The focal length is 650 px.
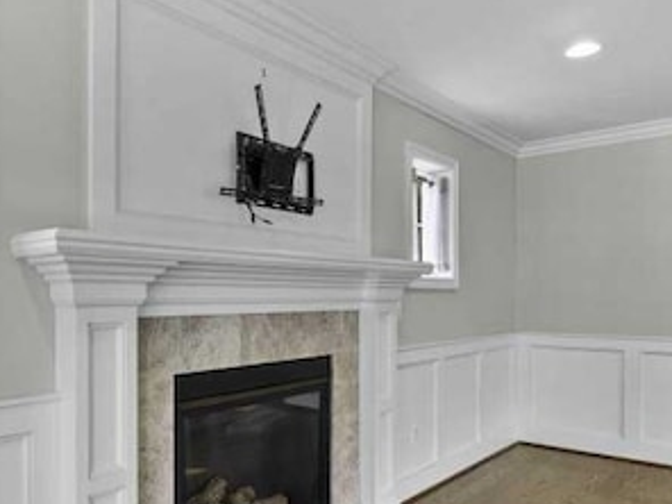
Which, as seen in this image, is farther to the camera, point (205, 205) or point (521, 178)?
point (521, 178)

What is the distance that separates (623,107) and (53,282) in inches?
150

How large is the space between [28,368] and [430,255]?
9.94ft

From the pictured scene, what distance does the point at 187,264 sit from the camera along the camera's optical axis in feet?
7.23

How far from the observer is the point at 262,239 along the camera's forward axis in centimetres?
271

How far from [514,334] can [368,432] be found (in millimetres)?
2273

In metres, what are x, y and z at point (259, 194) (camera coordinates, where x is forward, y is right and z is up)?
(2.64, -0.32, 0.23)

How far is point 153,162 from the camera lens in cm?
225

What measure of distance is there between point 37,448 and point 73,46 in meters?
1.25

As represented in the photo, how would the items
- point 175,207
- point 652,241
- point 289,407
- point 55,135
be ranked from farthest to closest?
1. point 652,241
2. point 289,407
3. point 175,207
4. point 55,135

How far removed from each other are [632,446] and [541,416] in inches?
25.0

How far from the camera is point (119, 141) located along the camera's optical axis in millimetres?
2128

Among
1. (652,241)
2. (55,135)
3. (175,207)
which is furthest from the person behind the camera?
(652,241)

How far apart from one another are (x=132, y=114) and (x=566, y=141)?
377cm

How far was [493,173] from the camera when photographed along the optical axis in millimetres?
4981

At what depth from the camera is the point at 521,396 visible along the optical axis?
204 inches

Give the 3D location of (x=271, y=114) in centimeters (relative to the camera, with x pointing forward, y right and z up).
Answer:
(281, -29, 57)

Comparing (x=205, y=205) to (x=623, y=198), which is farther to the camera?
(x=623, y=198)

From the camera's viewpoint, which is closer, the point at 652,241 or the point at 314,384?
the point at 314,384

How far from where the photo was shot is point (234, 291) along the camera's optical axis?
2492 millimetres

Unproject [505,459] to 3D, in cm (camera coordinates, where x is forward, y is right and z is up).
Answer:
(468, 117, -149)

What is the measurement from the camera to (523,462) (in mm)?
4622

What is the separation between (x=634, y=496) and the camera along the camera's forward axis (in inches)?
155
